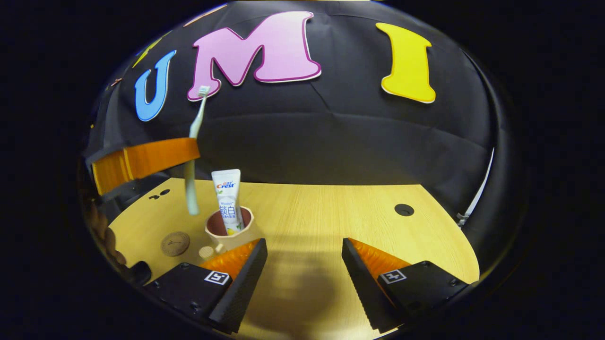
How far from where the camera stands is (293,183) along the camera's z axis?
1.595 ft

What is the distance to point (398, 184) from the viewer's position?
42.6cm

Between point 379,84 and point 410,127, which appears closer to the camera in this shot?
point 379,84

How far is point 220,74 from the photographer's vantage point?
0.866 ft

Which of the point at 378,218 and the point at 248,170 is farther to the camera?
the point at 248,170

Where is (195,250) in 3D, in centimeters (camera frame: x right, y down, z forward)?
(-22.4, 18.1, 21.8)

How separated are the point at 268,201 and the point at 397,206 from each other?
0.34 metres

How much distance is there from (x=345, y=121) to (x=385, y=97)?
0.13 m

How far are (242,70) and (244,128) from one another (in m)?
0.18

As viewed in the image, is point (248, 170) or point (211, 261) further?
point (248, 170)

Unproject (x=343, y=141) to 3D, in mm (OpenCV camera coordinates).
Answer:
(102, -94, 368)

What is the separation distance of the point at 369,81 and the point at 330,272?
43.8 cm

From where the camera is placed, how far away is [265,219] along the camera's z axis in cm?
33.0

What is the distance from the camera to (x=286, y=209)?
36.3 centimetres

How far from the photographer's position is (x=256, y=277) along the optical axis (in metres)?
0.09

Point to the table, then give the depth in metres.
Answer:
(340,222), 0.305 metres

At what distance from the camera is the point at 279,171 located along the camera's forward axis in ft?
1.50

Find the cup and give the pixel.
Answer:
(237, 240)

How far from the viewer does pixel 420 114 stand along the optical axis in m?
0.28

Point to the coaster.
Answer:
[175, 243]

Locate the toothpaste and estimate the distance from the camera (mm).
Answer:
(228,200), 200 mm
